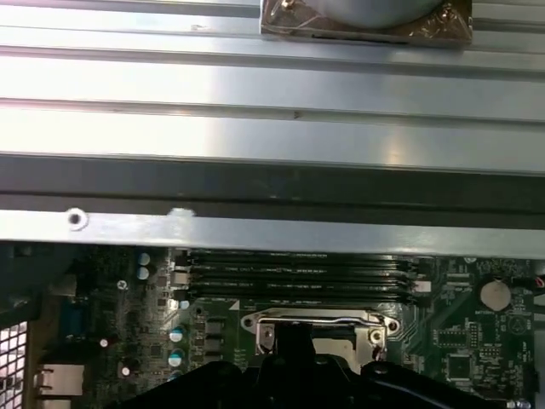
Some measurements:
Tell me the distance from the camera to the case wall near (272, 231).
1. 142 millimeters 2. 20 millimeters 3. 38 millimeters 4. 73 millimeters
4
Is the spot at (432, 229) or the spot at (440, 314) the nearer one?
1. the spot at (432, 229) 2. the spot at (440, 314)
1
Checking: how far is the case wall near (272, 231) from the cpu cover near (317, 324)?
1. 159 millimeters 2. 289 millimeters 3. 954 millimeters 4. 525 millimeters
1
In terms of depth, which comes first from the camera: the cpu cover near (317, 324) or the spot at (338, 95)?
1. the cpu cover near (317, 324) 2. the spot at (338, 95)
1
